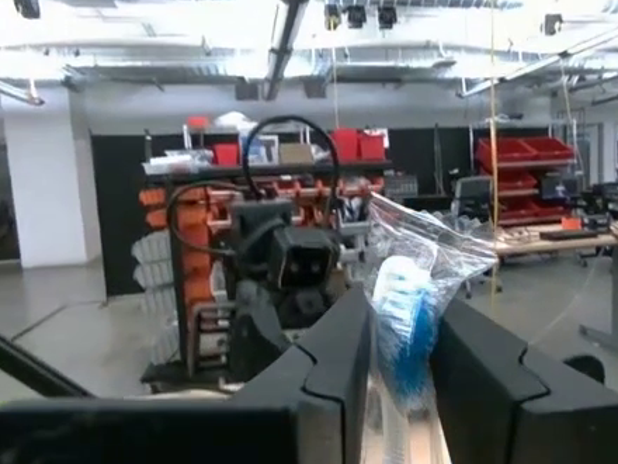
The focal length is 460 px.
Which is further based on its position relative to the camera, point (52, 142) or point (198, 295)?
point (52, 142)

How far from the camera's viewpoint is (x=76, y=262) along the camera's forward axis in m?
5.526

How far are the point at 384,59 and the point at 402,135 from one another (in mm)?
809

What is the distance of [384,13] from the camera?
4104mm

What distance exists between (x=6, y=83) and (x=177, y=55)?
2.013m

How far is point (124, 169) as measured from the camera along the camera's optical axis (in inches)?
171.39

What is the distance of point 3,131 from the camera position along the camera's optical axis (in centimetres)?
532.8

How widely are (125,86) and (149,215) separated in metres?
3.240

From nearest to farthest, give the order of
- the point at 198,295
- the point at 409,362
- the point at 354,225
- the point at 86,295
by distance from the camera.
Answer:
the point at 409,362, the point at 354,225, the point at 198,295, the point at 86,295

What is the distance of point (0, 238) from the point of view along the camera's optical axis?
5.441 meters

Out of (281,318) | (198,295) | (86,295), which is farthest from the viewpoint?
(86,295)

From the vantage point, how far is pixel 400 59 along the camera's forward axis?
4.634 meters

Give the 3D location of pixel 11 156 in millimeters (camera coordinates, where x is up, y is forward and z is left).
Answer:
(846, 5361, 3320)

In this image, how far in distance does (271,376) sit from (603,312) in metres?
3.690

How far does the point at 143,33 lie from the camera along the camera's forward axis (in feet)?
14.153

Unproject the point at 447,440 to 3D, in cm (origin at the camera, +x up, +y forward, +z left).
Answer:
(-4.1, 8.6, -2.7)

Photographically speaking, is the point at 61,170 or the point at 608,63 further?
the point at 61,170

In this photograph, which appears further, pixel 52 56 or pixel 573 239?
pixel 52 56

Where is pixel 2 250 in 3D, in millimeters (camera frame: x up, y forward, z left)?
(-215, 5450, 3473)

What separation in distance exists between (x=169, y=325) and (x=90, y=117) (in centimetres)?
355.8

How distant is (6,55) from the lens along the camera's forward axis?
483.2 cm

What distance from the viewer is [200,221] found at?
2455 mm

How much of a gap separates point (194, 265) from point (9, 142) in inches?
162.94
